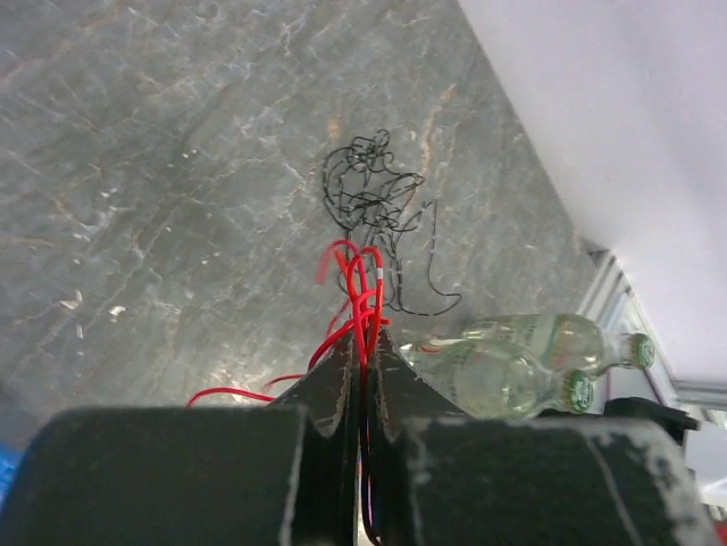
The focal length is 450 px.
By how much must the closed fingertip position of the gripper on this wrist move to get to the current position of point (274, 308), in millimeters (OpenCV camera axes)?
(-72, 7, 195)

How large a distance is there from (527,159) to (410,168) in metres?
0.208

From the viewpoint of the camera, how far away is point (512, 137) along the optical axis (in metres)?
0.557

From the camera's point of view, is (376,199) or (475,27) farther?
(475,27)

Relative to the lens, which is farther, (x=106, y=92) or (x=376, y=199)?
(x=376, y=199)

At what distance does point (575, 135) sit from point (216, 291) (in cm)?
50.5

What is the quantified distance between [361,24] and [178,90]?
0.204 metres

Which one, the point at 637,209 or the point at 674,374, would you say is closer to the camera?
the point at 637,209

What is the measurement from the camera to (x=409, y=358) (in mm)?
378

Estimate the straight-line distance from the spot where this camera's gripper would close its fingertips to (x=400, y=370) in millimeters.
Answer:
50

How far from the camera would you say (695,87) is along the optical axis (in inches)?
18.84

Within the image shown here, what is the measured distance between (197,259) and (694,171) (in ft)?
1.863

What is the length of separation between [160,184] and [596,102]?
0.511 m

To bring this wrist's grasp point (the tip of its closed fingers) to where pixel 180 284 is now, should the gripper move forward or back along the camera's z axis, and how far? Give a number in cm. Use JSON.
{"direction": "forward", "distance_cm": 15.6}

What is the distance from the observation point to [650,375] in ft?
2.289

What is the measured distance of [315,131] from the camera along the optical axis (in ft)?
1.262

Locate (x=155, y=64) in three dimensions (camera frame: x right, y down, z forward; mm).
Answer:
(-152, -148, 312)

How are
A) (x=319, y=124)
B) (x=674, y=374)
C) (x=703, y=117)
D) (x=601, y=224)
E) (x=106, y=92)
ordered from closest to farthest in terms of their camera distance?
(x=106, y=92)
(x=319, y=124)
(x=703, y=117)
(x=601, y=224)
(x=674, y=374)

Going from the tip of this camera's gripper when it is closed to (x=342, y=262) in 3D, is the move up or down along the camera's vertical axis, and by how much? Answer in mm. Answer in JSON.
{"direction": "up", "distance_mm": 29}

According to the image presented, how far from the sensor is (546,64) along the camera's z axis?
1.809ft

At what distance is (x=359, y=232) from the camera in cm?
40.0

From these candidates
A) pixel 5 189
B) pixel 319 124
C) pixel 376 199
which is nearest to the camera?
pixel 5 189

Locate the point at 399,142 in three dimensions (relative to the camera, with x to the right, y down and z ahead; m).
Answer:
(0.028, -0.130, 0.442)

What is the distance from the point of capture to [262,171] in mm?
351

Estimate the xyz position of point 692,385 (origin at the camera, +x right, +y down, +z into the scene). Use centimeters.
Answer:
(53.4, 18.4, 73.1)

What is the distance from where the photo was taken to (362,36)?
0.430 metres

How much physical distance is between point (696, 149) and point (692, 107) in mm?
51
